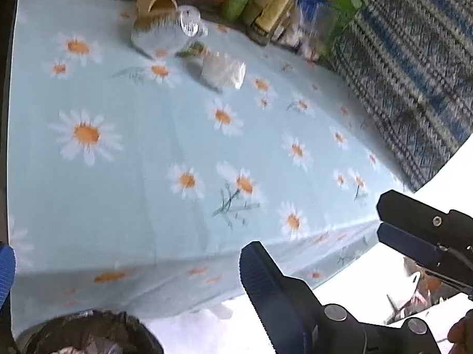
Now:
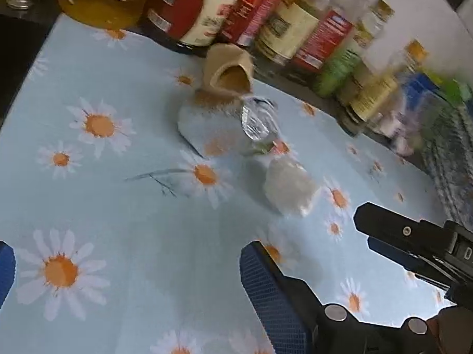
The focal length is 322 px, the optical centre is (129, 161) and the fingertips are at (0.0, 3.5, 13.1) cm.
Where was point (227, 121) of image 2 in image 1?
[168, 29]
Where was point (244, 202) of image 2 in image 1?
[191, 85]
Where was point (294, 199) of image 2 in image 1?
[228, 76]
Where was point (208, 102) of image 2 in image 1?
[151, 21]
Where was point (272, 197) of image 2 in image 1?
[210, 79]
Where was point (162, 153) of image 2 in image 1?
[126, 60]
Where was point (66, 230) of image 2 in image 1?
[81, 109]
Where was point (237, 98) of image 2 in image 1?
[173, 11]
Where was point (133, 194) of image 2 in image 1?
[115, 85]
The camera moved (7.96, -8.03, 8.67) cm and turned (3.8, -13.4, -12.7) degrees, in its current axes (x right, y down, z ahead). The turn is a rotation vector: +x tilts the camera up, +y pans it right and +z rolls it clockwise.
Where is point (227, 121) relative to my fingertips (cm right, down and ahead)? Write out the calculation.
Same point in image 1: (168, 29)
Lens distortion: too large to triangulate
Estimated depth ≈ 24.9 cm
Right of the camera ≈ 7.9 cm
Down from the camera ≈ -3.2 cm
From the fingertips = (right, down, depth) − fingertips = (7.9, -3.2, 24.9) − (0.0, 3.5, 13.1) = (7.9, -6.7, 11.8) cm
Between the fingers? no
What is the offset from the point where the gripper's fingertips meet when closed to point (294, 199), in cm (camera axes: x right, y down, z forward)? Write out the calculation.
Same point in image 1: (228, 76)
Lens distortion: too large to triangulate
Estimated depth ≈ 26.4 cm
Right of the camera ≈ 15.0 cm
Down from the camera ≈ 3.5 cm
From the fingertips = (right, down, depth) − fingertips = (15.0, 3.5, 26.4) − (0.0, 3.5, 13.1) = (15.0, 0.0, 13.3) cm
Between the fingers? no
